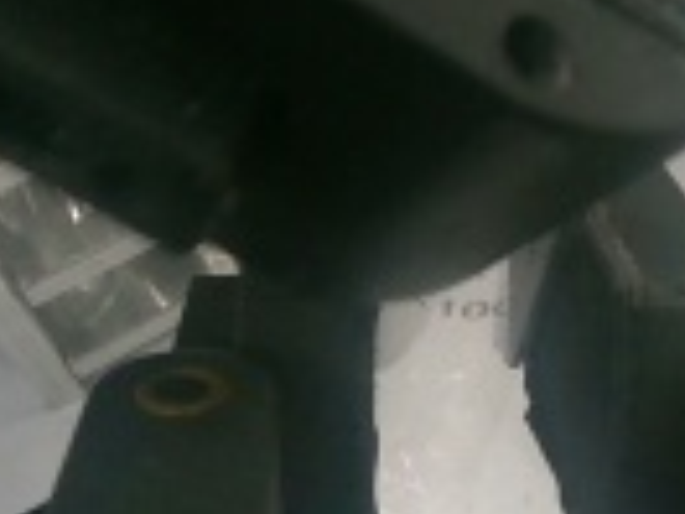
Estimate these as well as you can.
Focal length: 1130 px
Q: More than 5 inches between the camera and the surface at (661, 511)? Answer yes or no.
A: no
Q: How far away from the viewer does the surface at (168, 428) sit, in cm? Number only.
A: 7.1
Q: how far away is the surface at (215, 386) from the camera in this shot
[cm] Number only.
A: 7.6
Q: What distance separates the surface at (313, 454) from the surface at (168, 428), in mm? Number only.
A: 13
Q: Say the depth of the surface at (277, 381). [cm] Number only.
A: 8.0
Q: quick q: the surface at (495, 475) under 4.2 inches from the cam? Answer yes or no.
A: no
